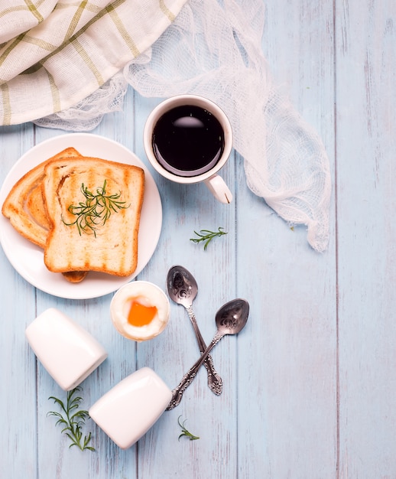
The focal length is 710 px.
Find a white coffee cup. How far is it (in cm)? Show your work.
Position in the image: (191, 171)
Opposite edges: (163, 101), (227, 203)
Apparent span = √((227 − 163)² + (203 − 101)²) = 120 px
Physical span ≈ 10.6 cm
Distance = focal length × physical span ÷ apparent span = 710 × 10.6 ÷ 120 = 62.7 cm
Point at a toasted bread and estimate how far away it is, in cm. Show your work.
Position in the image: (107, 232)
Opposite edges: (90, 158), (95, 270)
Apparent span = √((95 − 90)² + (270 − 158)²) = 112 px
Physical span ≈ 10.2 cm
Distance = focal length × physical span ÷ apparent span = 710 × 10.2 ÷ 112 = 64.7 cm
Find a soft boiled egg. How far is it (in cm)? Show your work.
Position in the image: (140, 311)
Opposite edges: (137, 281), (142, 340)
Apparent span = √((142 − 137)² + (340 − 281)²) = 59 px
Physical span ≈ 5.3 cm
Distance = focal length × physical span ÷ apparent span = 710 × 5.3 ÷ 59 = 63.8 cm
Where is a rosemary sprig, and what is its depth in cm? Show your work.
Position in the image: (94, 209)
Opposite edges: (67, 226), (120, 192)
Apparent span = √((120 − 67)² + (226 − 192)²) = 63 px
Physical span ≈ 5.7 cm
Distance = focal length × physical span ÷ apparent span = 710 × 5.7 ÷ 63 = 64.2 cm
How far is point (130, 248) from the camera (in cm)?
65.3
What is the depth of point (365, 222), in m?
0.687
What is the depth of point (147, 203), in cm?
66.2
